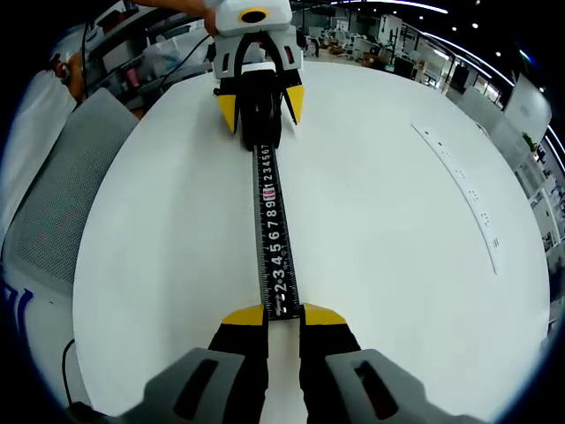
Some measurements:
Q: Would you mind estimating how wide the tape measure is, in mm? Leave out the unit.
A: 24
